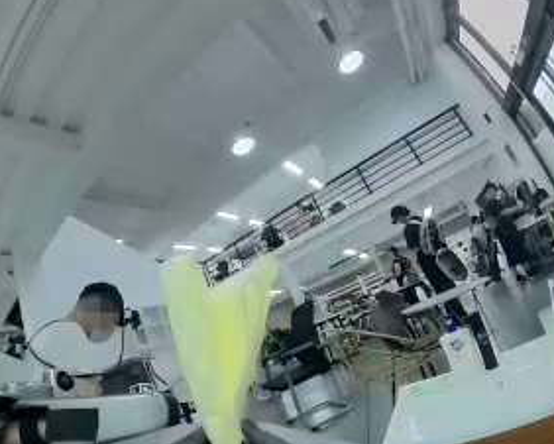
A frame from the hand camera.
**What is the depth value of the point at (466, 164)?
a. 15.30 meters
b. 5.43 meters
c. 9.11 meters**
b

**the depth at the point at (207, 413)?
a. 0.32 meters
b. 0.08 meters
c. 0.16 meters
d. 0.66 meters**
b

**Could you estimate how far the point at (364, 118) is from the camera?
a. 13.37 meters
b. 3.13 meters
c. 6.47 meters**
c

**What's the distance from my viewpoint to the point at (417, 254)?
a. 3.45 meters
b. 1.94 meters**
a

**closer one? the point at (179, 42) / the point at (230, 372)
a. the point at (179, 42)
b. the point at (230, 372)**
b

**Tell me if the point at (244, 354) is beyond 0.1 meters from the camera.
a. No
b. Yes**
a

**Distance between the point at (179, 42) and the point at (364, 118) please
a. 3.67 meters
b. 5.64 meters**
b

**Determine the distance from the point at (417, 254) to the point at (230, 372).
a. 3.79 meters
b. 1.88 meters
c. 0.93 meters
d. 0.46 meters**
a

